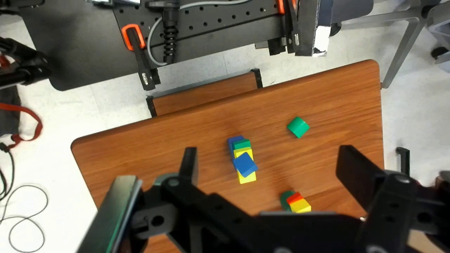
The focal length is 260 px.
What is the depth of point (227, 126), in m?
0.49
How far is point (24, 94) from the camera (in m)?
1.11
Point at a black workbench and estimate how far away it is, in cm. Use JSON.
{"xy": [211, 40], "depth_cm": 46.0}
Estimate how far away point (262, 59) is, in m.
1.27
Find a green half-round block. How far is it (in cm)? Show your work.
Position in the image: (298, 127)
Edge pixels: (291, 120), (304, 133)
Size in the image = sqrt((304 - 291)^2 + (133 - 120)^2) = 18 px
Actual size: about 3.7 cm
Depth = focal length * actual size / size in the image = 260 * 3.7 / 18 = 53.4 cm
